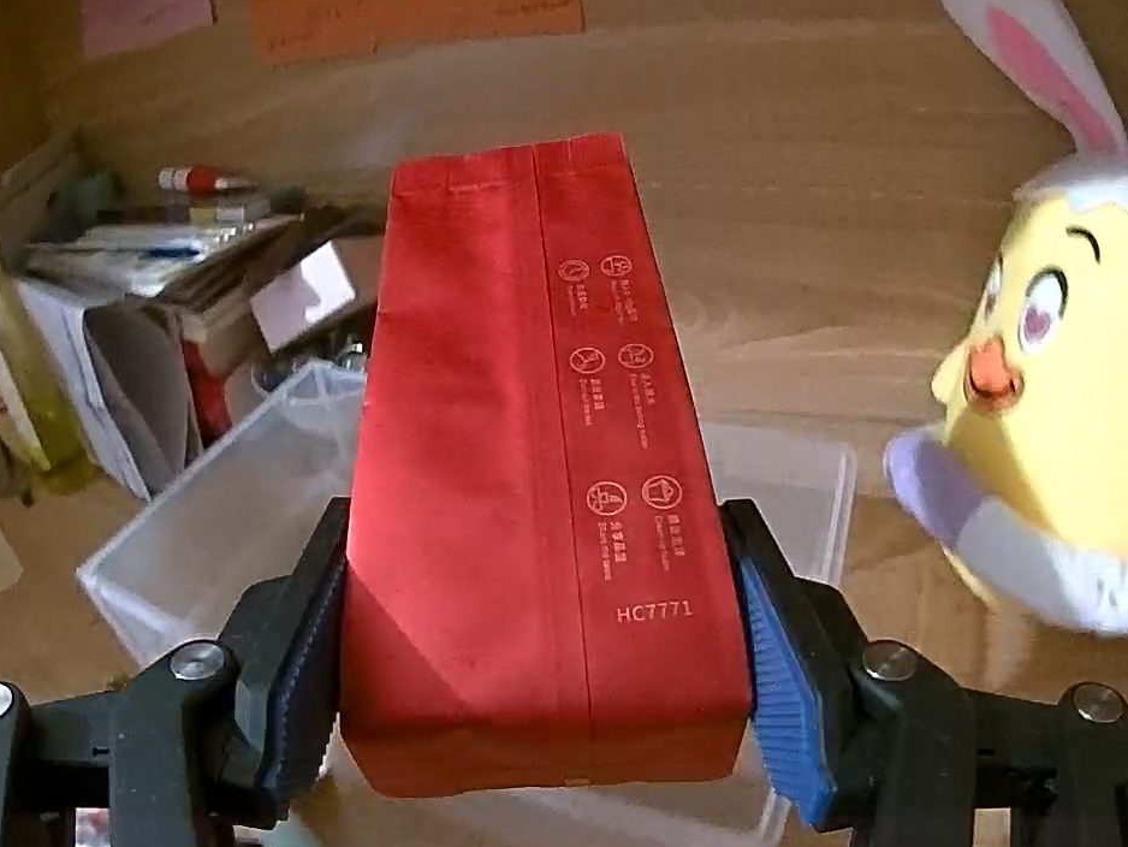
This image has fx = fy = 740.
<question>Which is true of the red box at pixel (539, 614) compared with the chick plush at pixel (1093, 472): it is farther from the camera, or it is closer to the camera?</question>
<answer>closer</answer>
<question>Does the width of the red box at pixel (539, 614) exceed 4 cm?</question>
<answer>yes</answer>
<question>Given that the red box at pixel (539, 614) won't move, must the chick plush go left or right to reach it?</question>
<answer>left</answer>
